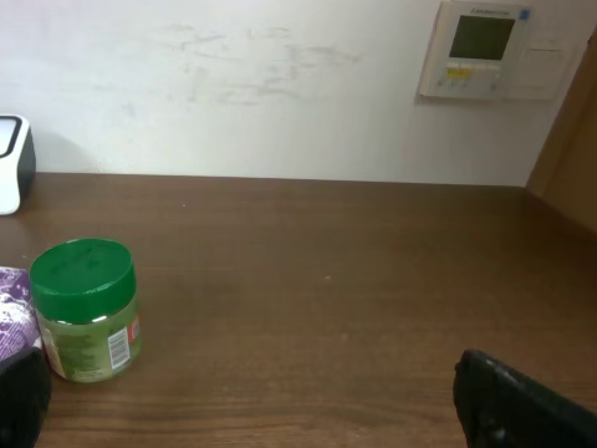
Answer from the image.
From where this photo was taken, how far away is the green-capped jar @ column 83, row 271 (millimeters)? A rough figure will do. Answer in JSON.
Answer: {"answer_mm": 265}
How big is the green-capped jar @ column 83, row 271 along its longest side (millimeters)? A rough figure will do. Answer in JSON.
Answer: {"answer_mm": 99}
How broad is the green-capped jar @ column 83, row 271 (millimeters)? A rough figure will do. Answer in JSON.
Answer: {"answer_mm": 63}
